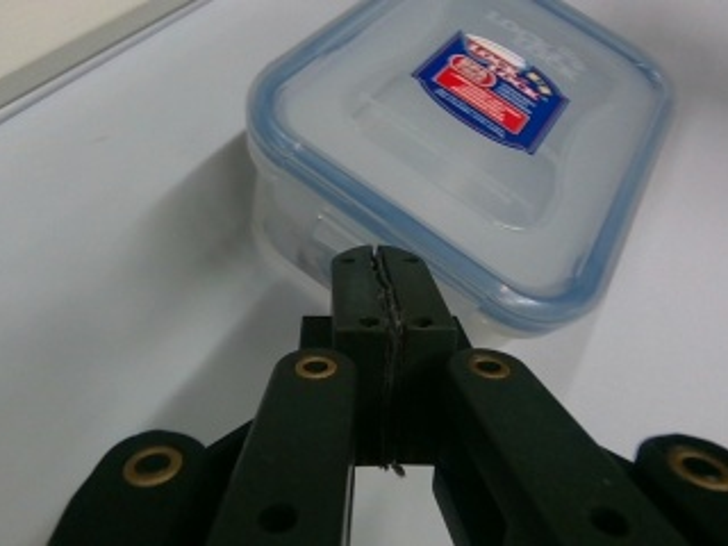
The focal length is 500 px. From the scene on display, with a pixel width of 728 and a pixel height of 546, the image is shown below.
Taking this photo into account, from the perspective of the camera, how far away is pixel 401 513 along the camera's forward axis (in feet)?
0.41

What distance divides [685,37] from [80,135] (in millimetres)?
329

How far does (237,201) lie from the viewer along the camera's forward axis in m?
0.16

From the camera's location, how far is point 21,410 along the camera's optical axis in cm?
11.0

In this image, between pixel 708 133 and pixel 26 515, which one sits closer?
pixel 26 515

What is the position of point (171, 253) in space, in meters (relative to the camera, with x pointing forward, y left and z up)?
(0.140, 0.056, 0.006)

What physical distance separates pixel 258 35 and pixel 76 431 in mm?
162

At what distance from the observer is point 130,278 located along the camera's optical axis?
0.13 m

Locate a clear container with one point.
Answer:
(460,149)

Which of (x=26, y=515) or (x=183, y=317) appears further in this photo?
(x=183, y=317)

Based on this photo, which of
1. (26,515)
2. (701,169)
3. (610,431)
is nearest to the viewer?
(26,515)

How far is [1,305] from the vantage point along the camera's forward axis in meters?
0.12

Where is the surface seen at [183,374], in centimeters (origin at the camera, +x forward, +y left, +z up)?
(12.5, 4.7, -2.6)

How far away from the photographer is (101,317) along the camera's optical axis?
12.5cm

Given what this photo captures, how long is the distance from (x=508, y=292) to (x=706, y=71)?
0.26m

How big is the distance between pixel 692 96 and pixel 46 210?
30.3 cm

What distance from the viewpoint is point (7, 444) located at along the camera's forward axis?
4.16 inches

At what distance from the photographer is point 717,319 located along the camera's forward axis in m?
0.19
